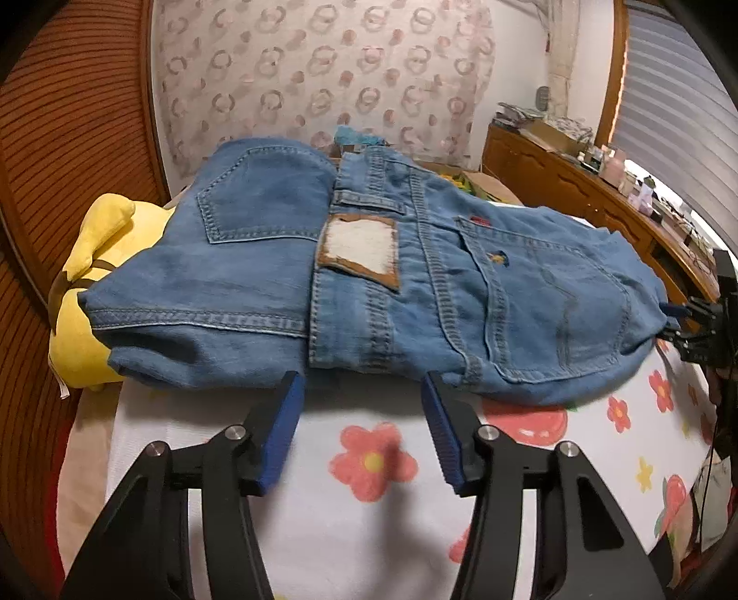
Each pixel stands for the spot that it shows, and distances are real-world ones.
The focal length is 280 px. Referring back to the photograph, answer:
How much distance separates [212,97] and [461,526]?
2205mm

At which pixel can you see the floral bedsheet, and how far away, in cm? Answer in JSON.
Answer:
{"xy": [369, 516], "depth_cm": 11.7}

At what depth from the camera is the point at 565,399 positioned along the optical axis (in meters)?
0.16

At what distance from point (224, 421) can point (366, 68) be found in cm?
210.2

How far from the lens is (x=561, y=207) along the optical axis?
132.9 cm

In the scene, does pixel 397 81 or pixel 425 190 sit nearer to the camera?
pixel 425 190

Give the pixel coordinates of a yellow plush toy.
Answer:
(79, 339)

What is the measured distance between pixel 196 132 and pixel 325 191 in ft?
6.54

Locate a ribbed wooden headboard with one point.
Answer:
[69,138]

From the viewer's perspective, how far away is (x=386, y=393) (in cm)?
16.8

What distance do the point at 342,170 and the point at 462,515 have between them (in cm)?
27.4

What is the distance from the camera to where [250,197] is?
0.22 m

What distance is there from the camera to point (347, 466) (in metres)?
0.14

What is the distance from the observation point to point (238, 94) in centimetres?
136.1

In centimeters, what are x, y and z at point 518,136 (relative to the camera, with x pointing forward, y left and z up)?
(151.9, -110.7, 120.7)

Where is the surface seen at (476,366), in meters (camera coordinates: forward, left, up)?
(0.151, -0.065, -0.033)

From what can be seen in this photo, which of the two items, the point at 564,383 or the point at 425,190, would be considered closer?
the point at 564,383

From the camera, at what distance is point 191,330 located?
12.5cm

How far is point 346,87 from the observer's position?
1499mm

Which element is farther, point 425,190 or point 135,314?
point 425,190

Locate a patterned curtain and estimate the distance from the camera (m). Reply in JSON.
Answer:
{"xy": [322, 69], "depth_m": 1.371}
